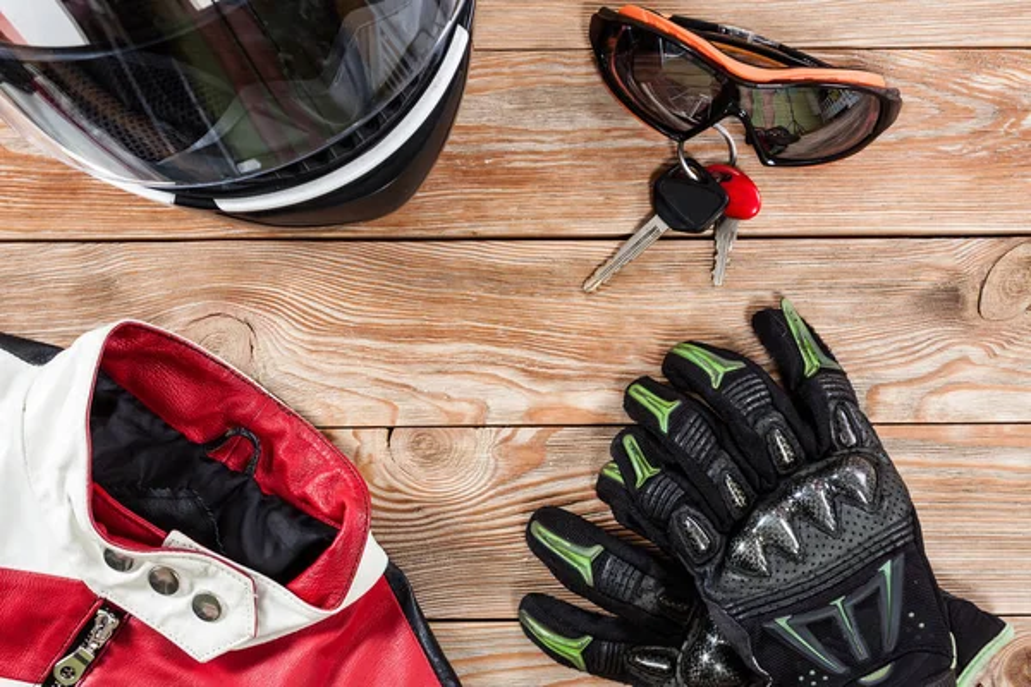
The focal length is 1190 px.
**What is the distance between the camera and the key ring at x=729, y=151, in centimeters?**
58.2 centimeters

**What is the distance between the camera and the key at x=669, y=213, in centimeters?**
57.0 centimeters

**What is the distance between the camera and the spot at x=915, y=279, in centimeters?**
60.0 centimeters

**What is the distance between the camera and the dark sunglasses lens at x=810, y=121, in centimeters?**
55.0 centimeters

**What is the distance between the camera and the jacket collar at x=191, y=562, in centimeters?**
50.1 centimeters

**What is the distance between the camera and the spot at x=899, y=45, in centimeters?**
58.1 centimeters

